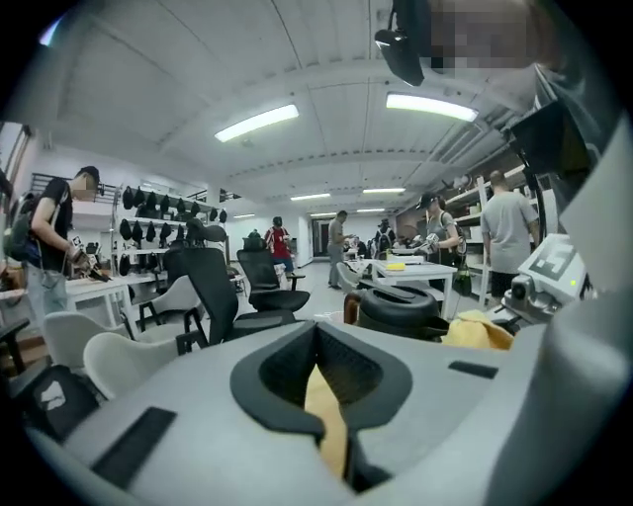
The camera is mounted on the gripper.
the point at (418, 154)/the point at (384, 191) farther from lens:
the point at (384, 191)
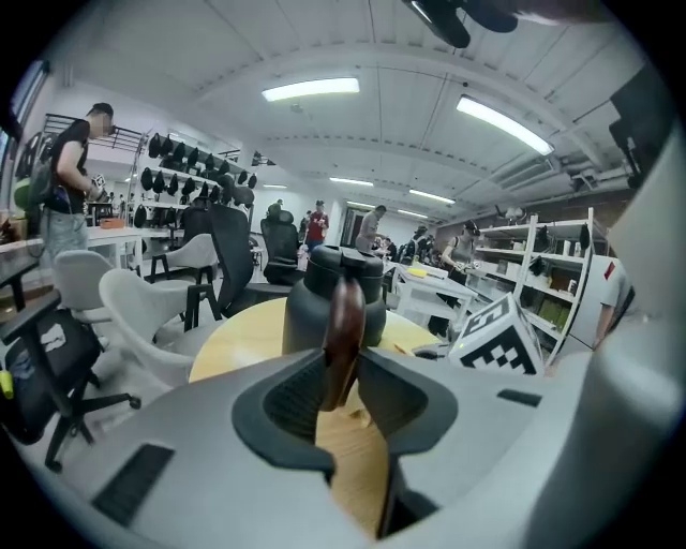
the point at (283, 223)/the point at (401, 144) farther from lens:
the point at (401, 144)
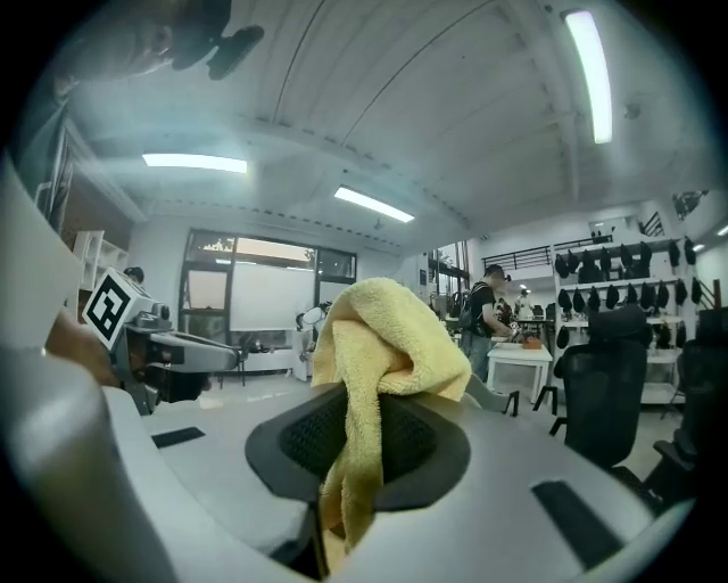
the point at (269, 212)/the point at (435, 152) farther from lens:
the point at (269, 212)
